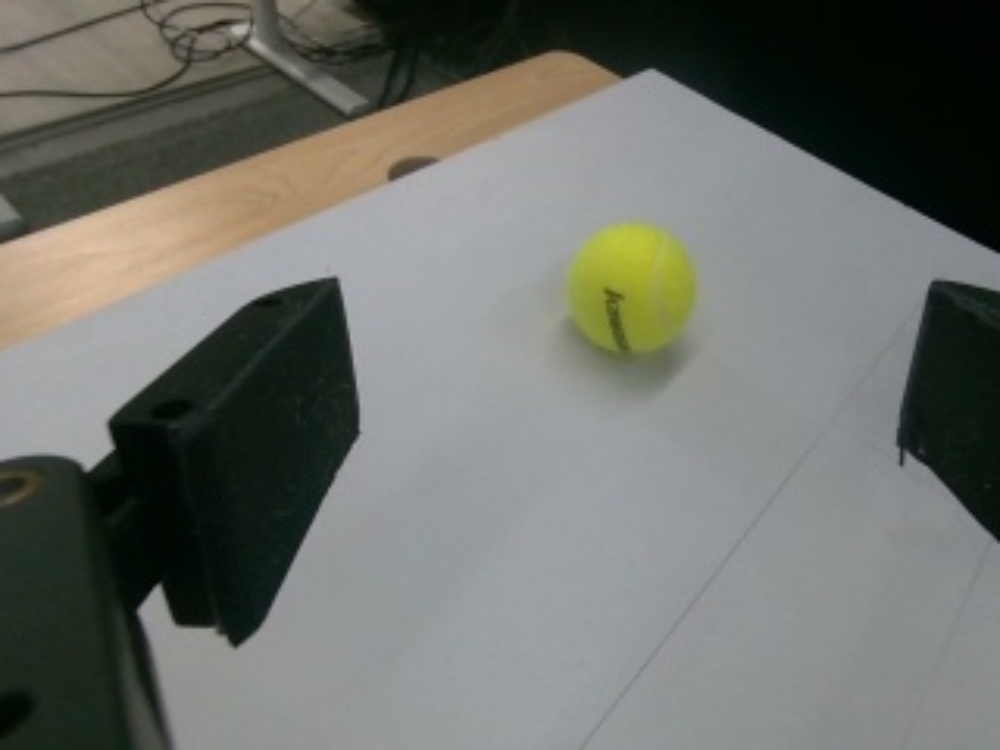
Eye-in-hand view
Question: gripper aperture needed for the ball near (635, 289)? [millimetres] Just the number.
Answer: 63

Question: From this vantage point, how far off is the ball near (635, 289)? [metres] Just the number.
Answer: 0.321

